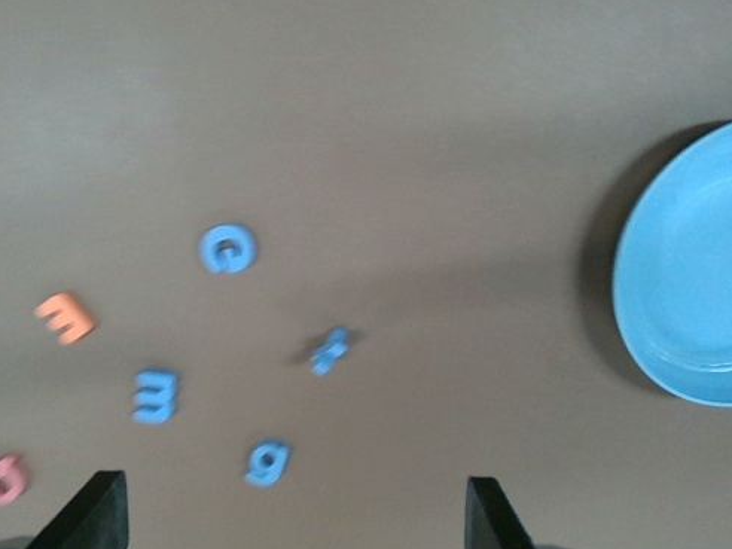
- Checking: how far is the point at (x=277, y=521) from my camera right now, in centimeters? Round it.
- About 43 cm.
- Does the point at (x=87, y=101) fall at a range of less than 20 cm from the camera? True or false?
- False
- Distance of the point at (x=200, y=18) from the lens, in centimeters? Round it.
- The depth is 34 cm.
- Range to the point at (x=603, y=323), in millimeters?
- It's roughly 417 mm from the lens.
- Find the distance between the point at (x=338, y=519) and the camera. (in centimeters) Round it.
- That's 43 cm.
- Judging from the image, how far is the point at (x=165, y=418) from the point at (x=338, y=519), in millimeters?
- About 153 mm, straight-line.
